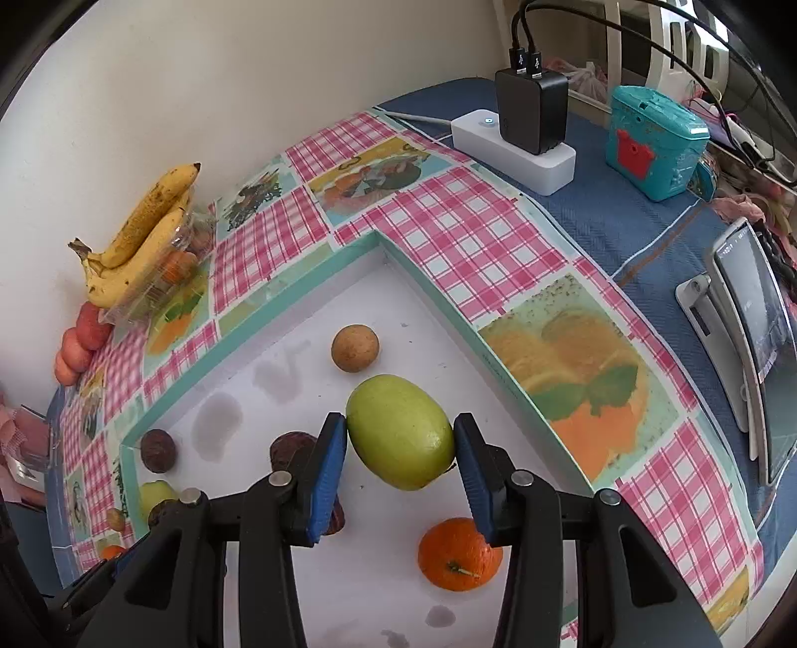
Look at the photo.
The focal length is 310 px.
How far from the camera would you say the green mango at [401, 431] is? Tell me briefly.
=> 105 millimeters from the camera.
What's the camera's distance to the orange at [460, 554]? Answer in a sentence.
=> The depth is 97 millimeters.
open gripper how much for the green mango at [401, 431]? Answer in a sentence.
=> It's about 37 millimeters across.
